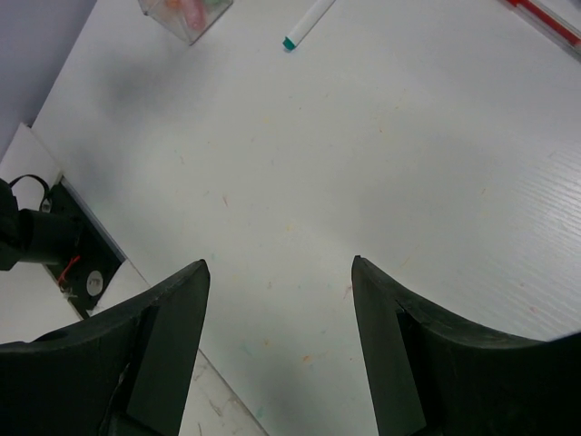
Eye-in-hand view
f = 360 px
left or right of the gripper, the teal-capped marker at pixel (310, 17)?

Right, I think.

Along the direction of approach, how far does the teal-capped marker at pixel (310, 17) lie ahead of the tips?

Looks like 11.0 in.

